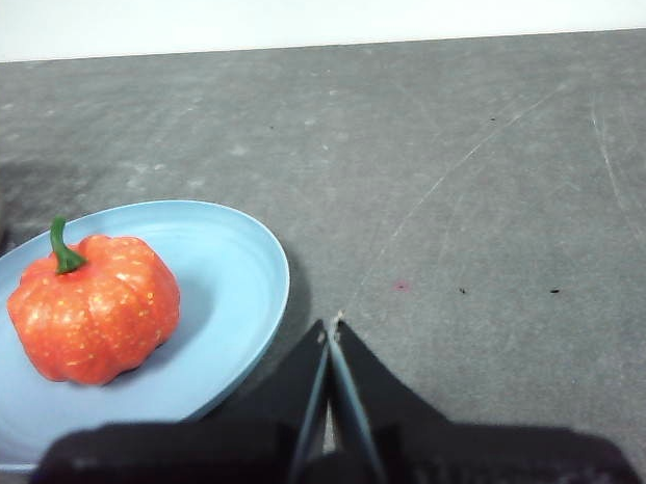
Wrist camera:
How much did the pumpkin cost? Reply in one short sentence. I can't tell its price from the photo.
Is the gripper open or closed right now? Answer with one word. Closed
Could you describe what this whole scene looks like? A small orange pumpkin with a green stem sits on a light blue plate at the left of a scuffed grey surface. The dark gripper reaches in from the bottom edge, and the rest of the surface is mostly bare apart from scratches and a few tiny specks. A pale strip runs along the top of the view.
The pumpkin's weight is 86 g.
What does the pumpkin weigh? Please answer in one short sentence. The pumpkin weighs 86 g.
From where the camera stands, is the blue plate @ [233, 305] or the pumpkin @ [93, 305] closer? pumpkin
